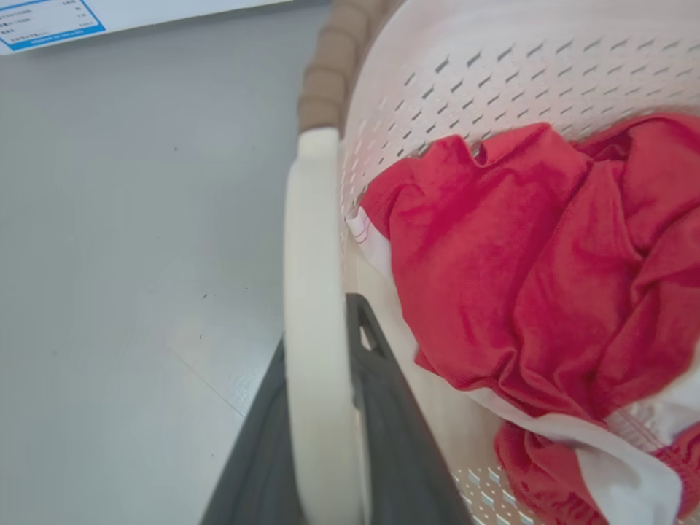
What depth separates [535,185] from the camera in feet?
0.638

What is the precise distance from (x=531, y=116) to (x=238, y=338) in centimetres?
21.5

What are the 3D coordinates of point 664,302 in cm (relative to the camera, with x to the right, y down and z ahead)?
(14.7, 1.9, 16.8)

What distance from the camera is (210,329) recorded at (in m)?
0.236

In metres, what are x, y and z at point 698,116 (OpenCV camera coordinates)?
(0.183, -0.077, 0.190)

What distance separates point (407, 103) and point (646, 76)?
113 mm

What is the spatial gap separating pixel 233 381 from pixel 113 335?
83 millimetres

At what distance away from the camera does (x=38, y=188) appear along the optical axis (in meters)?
0.220

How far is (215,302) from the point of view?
0.237 m

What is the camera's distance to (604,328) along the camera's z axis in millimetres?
179

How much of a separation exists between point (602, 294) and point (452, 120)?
11.5 centimetres

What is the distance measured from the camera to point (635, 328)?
6.76 inches

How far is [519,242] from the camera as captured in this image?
19.3cm

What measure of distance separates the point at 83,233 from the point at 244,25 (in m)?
0.175

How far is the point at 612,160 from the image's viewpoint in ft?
0.664

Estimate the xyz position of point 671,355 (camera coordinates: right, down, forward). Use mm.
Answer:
(145, 42, 161)

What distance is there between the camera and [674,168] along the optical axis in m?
0.184

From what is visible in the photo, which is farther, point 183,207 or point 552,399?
point 183,207

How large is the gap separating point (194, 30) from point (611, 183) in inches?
10.62

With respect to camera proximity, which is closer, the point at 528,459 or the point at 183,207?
the point at 528,459

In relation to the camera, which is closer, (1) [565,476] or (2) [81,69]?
(1) [565,476]
